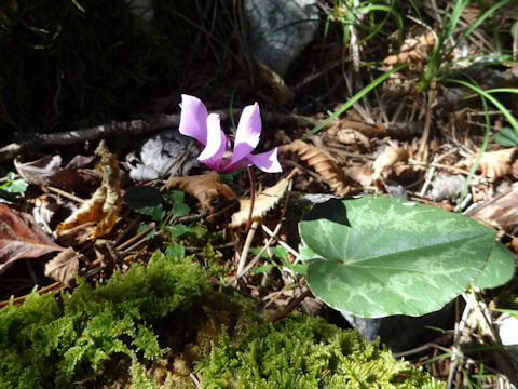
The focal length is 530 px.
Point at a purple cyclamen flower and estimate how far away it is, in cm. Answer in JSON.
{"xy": [220, 141], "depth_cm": 15.0}
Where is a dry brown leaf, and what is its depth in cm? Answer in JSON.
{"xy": [99, 199], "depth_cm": 19.0}
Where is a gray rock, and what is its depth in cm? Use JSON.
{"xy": [163, 157], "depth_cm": 21.9}
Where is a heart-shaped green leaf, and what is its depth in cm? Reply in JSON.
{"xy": [392, 254], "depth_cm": 15.8}
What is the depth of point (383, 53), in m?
0.291
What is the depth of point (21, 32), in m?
0.200
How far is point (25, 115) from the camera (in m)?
0.214
